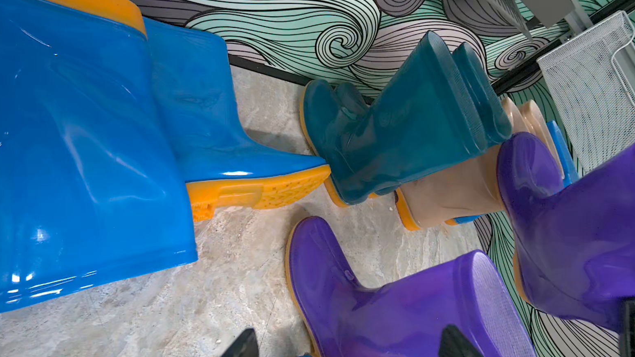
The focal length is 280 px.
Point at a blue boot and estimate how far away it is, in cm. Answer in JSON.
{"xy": [422, 129], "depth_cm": 36.5}
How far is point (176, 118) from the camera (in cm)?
34.5
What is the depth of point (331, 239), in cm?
41.0
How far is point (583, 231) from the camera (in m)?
0.280
